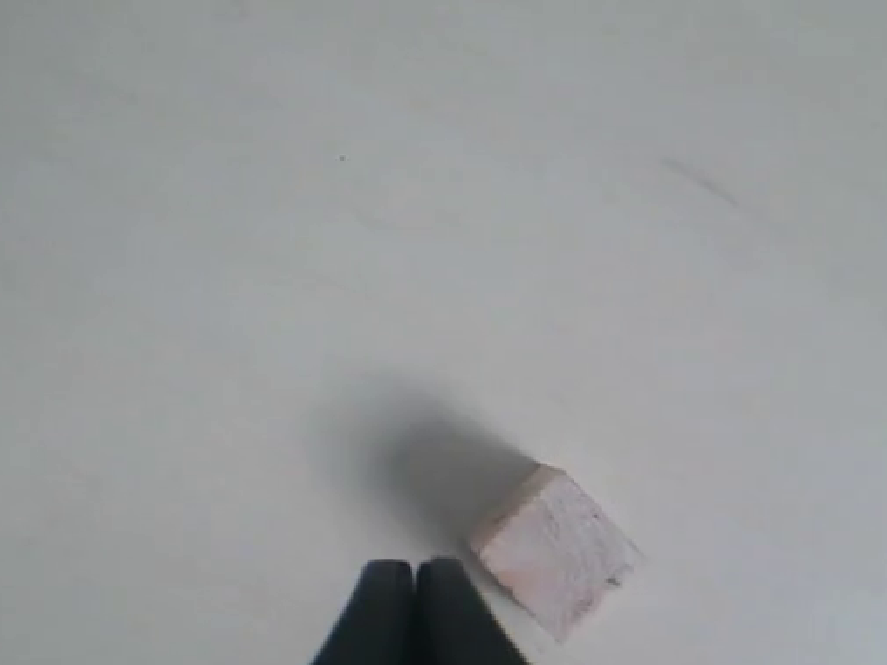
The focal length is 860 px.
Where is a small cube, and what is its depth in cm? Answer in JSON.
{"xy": [556, 550], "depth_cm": 26.9}
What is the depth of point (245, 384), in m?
0.308
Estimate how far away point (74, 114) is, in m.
0.310
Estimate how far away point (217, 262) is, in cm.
30.9
